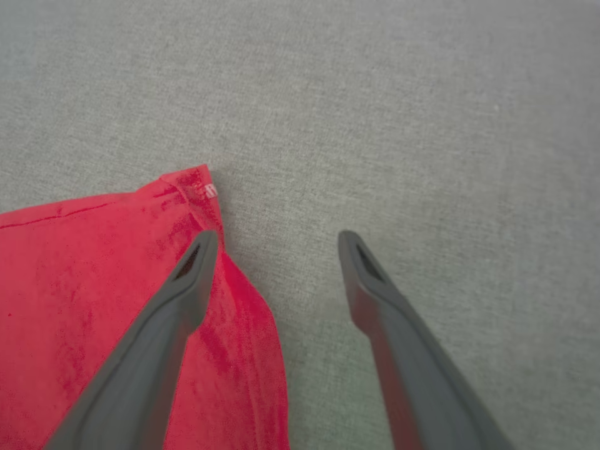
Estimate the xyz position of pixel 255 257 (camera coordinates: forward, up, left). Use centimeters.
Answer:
(15.3, -1.6, 2.2)

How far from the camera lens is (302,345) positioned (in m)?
0.143

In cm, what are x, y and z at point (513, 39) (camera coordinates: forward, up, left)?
(20.9, 12.4, -14.3)

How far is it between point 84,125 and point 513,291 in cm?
25.5

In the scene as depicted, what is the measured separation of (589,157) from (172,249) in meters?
0.231

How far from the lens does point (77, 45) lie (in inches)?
7.92

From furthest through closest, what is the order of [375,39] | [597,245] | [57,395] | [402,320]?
[375,39] > [597,245] > [57,395] > [402,320]

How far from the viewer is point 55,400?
0.426 ft

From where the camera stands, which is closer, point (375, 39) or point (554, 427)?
point (554, 427)

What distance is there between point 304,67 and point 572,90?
16.6 cm

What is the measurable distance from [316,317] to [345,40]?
0.582ft

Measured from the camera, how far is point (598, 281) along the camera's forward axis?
0.155 m

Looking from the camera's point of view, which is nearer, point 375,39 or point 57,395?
point 57,395

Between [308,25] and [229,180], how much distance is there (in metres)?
0.128

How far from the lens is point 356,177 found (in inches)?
6.63

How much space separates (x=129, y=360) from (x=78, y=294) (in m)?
0.113

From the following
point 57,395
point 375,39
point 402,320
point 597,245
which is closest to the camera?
point 402,320

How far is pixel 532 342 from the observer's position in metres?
0.146

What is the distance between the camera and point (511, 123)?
183 mm

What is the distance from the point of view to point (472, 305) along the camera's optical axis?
150 mm

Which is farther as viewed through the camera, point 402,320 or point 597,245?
point 597,245

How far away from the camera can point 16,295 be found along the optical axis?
0.467 feet

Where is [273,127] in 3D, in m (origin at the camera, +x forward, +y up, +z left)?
(0.178, 0.057, 0.015)
